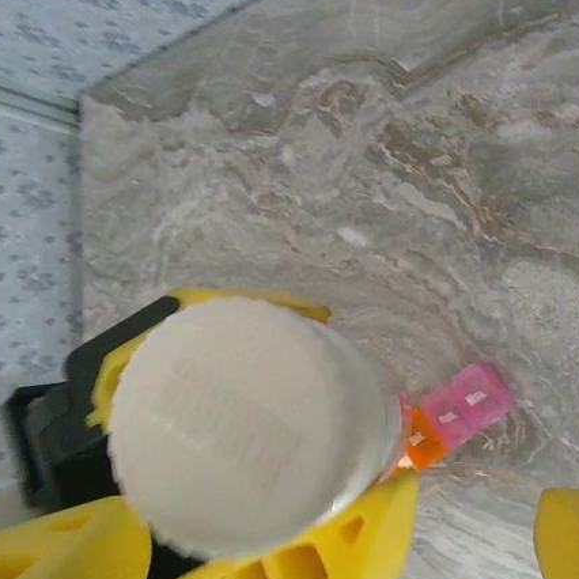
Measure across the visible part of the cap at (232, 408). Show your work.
True span ≈ 4.2 cm
Endpoints: (165, 322), (320, 521)
Apparent span = √((320 − 165)² + (521 − 322)²) = 252 px
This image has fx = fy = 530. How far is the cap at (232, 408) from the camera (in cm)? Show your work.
Depth = focal length × true span / apparent span = 530 × 4.2 / 252 = 8.8 cm
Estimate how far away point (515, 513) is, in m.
0.374
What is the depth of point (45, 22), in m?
0.567
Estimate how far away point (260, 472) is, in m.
0.082
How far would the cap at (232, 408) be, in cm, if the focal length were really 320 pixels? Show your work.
Depth = focal length × true span / apparent span = 320 × 4.2 / 252 = 5.3 cm
